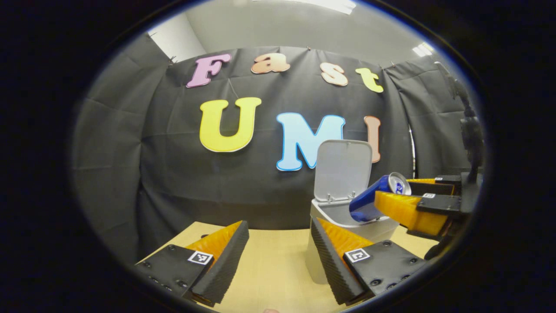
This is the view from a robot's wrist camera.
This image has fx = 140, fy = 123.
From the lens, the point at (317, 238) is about 11.3cm away.
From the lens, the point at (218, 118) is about 67.2cm away.
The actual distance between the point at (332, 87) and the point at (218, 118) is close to 71.1cm.
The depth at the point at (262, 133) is 68.8cm.
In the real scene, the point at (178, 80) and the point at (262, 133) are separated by 82.9cm, point to point.
